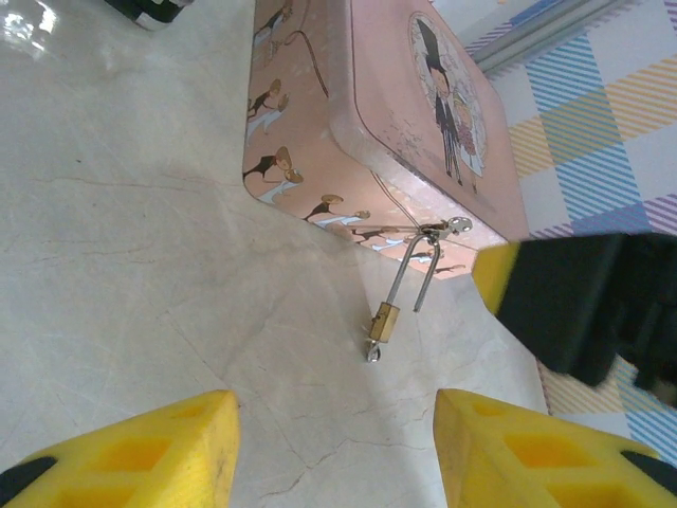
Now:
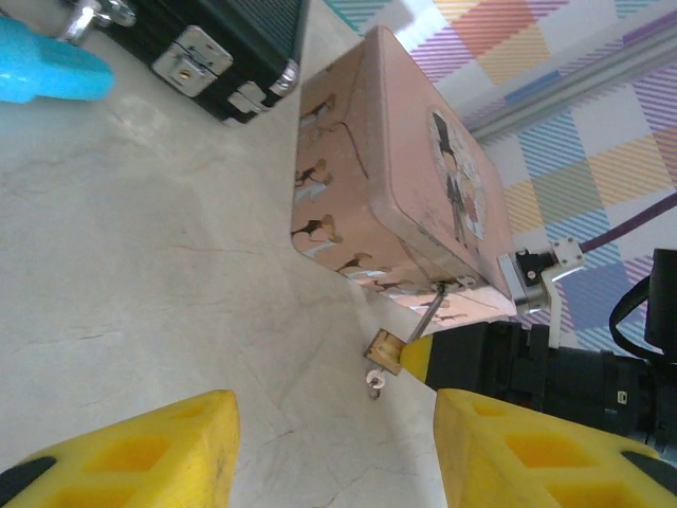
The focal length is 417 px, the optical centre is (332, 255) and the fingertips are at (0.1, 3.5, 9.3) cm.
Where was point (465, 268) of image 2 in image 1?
[459, 209]
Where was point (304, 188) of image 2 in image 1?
[256, 119]
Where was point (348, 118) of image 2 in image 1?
[306, 23]
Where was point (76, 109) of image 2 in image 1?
out of view
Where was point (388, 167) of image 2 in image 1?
[352, 79]
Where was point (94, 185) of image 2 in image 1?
out of view
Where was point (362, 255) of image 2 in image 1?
[331, 198]
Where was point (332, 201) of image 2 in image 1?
[288, 130]
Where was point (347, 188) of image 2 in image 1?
[304, 112]
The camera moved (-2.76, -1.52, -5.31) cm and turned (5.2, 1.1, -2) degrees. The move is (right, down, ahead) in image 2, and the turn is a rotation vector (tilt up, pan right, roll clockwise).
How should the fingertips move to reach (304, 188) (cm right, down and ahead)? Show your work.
Same point in image 1: (256, 119)
Lens distortion: small
With the camera's turn undone = (256, 119) rotated by (-5.2, -1.1, 2) degrees = (254, 157)
Disparity in x = 254 - 304 = -50 px
Pixels from centre = 254 - 332 = -78 px
Depth = (focal length * move right - pixels from centre * move ahead) / disparity = (417 * (-2.76) - (-78) * (-5.31)) / (-50) = (-1150.92 - 414.18) / (-50) = -1565.1 / (-50) = 31.3 cm
Right of the camera = (x - centre x) * depth / focal length = (304 - 332) * 31.3 / 417 = -2.1 cm
Down from the camera = (y - centre y) * depth / focal length = (188 - 255) * 31.3 / 417 = -5.0 cm
From the fingertips = (right, down, depth) - fingertips = (-2.1, -5.0, 31.3) - (0.1, 3.5, 9.3) = (-2.2, -8.5, 22.0) cm
If I closed now, would that point be between the fingertips? no
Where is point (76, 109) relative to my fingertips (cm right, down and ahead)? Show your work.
Same point in image 1: out of view, so can't triangulate
Depth: about 20.1 cm
Right of the camera: about -12.5 cm
Down from the camera: about -7.1 cm
From the fingertips = (right, down, depth) - fingertips = (-12.5, -7.1, 20.1) - (0.1, 3.5, 9.3) = (-12.6, -10.6, 10.8) cm
If I closed now, would that point be between the fingertips? no
